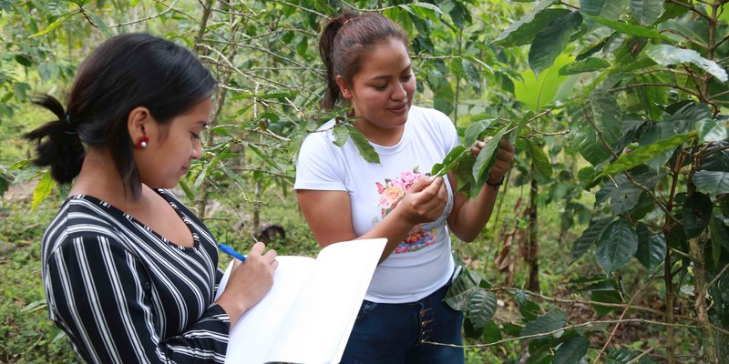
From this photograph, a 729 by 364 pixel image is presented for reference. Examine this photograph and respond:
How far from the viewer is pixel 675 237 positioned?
4.89ft

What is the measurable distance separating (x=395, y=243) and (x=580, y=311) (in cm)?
286

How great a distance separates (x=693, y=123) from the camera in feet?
3.72

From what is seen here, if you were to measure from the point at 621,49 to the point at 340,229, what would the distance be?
2.47ft

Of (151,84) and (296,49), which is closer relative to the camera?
(151,84)

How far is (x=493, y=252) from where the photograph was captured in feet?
16.1

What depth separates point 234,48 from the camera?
2.71 metres

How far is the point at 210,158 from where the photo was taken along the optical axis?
215cm

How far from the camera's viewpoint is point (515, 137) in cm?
124

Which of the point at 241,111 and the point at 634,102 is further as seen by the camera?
the point at 241,111

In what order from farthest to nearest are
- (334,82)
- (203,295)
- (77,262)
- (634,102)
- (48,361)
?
(48,361) → (334,82) → (634,102) → (203,295) → (77,262)

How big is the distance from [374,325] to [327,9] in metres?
1.35

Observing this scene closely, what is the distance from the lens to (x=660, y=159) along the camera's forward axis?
1057 millimetres

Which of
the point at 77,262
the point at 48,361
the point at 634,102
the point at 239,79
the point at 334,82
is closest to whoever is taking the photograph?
the point at 77,262

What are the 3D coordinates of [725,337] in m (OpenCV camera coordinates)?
(0.81, 0.35, 1.47)

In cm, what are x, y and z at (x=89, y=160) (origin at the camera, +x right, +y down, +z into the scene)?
(-49, -4, 117)

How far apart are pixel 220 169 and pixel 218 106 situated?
0.62m

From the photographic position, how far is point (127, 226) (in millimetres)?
1148

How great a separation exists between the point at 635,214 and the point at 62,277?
1.23 m

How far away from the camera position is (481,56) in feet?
12.8

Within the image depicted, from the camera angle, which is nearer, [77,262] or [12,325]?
[77,262]

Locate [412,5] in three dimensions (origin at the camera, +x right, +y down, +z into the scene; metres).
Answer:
(0.15, -0.56, 2.07)

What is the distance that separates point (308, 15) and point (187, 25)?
2.05 ft
